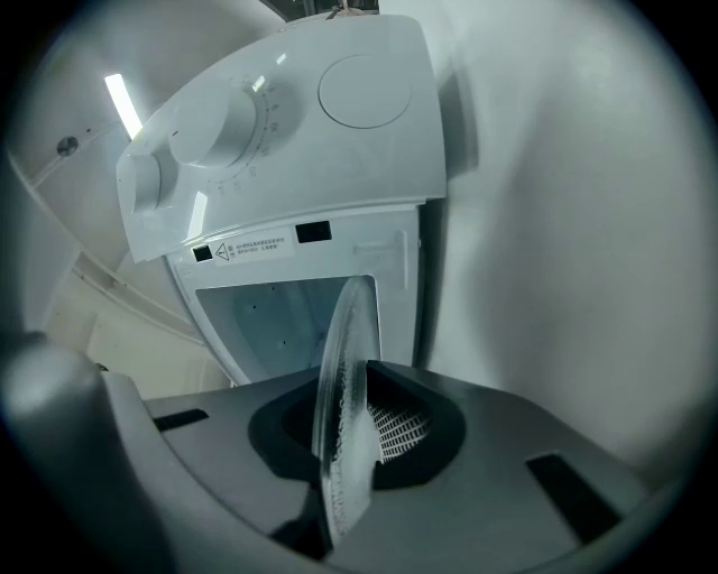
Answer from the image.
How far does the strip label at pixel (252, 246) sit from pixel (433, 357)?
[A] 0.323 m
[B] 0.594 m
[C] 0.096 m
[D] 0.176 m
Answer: D
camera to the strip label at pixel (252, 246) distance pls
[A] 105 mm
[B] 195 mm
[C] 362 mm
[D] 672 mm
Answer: A
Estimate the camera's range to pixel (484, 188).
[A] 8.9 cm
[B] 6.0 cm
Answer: B
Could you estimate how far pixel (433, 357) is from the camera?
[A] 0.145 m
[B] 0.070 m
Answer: A
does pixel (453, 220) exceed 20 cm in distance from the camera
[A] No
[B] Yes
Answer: A
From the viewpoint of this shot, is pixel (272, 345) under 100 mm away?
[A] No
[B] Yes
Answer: A
